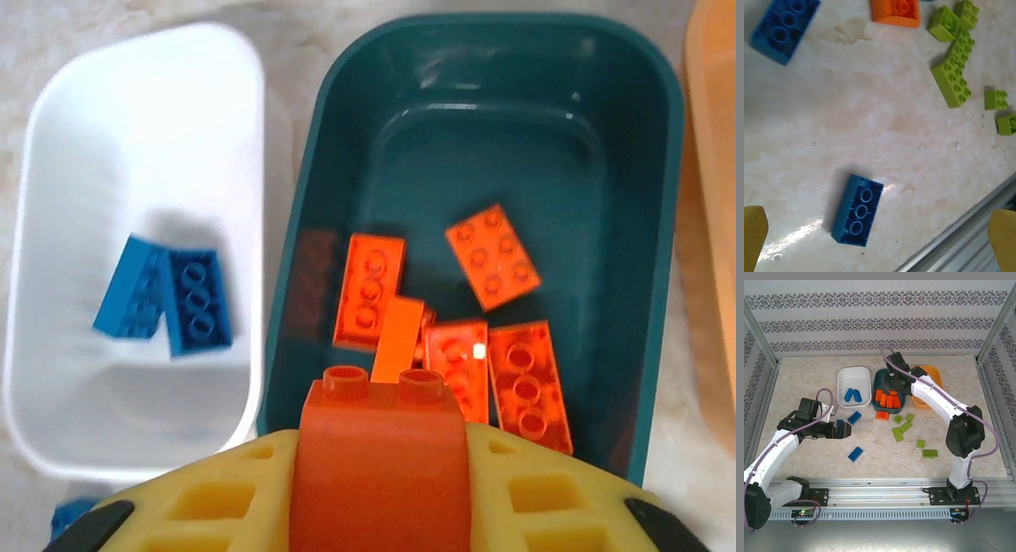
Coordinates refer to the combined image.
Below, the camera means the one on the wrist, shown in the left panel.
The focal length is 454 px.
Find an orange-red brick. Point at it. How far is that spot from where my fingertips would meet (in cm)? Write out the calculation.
Where the fingertips would meet: pixel (372, 451), depth ≈ 9.3 cm
Orange-red brick: pixel (378, 459), depth ≈ 7.5 cm
Forward = object depth − fingertip depth = 7.5 − 9.3 = -1.8 cm
Right of the fingertips ≈ 0.1 cm
Down from the fingertips ≈ -0.5 cm
Total distance = √(forward² + right² + down²) = √((-1.8)² + 0.1² + (-0.5)²) = 1.9 cm
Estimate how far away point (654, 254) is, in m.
0.182
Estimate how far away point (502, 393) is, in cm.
22.8
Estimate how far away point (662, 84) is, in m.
0.190
